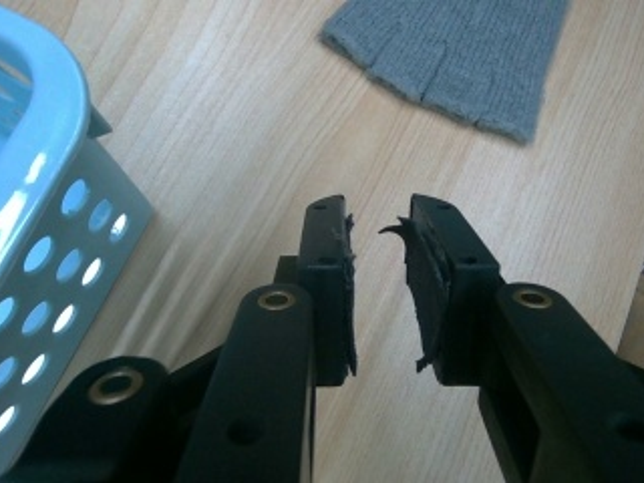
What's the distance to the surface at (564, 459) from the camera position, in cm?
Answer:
5.0 cm, roughly.
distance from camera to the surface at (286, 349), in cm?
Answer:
The camera is 6.5 cm from the surface at (286, 349).
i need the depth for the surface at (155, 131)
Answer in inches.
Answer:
Maybe 6.6 in.
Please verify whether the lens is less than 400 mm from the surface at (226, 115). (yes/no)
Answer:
Yes.
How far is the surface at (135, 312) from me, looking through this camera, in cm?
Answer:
Maybe 15.3 cm.
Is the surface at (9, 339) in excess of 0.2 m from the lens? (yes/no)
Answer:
No.
